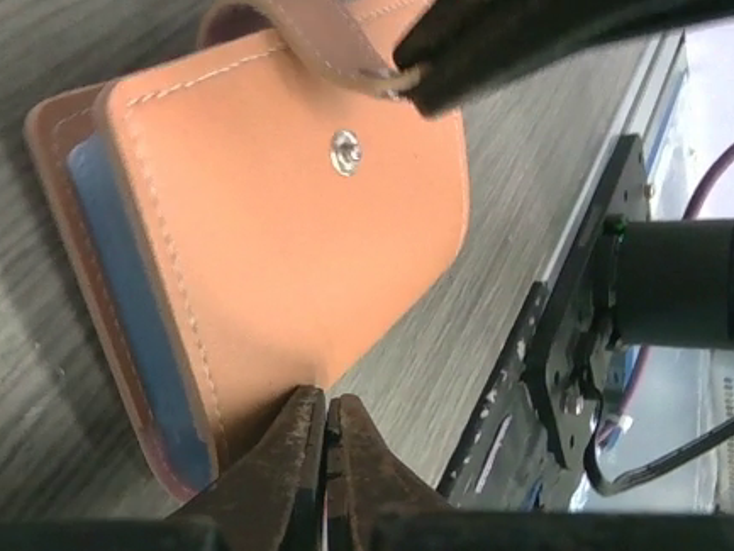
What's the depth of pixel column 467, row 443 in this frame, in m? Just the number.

0.260

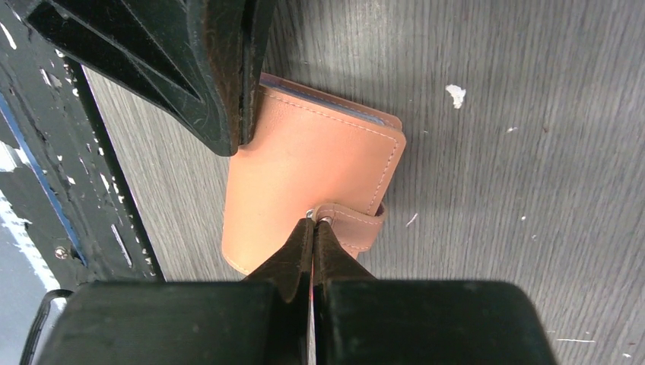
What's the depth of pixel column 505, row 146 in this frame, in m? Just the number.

0.140

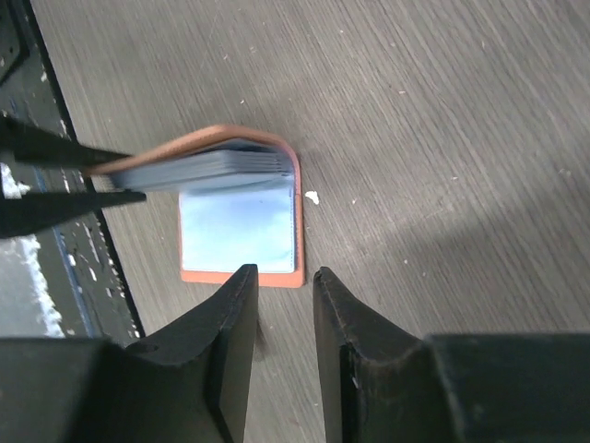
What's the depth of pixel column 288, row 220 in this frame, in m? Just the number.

0.255

